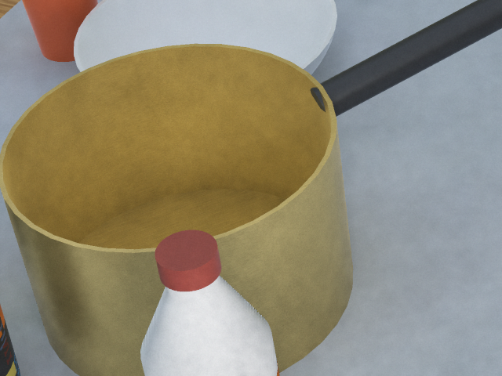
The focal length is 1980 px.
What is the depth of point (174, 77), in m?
1.241
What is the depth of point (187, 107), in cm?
125.5
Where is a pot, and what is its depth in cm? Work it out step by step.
Pixel: (201, 171)
Edges: (244, 47), (291, 365)
Apparent span = sqrt((291 - 244)**2 + (365 - 47)**2) = 321 px
Actual span ~ 20.2 cm
Distance from the camera = focal length * actual span / apparent span = 1980 * 20.2 / 321 = 124.6 cm
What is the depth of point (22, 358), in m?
1.195
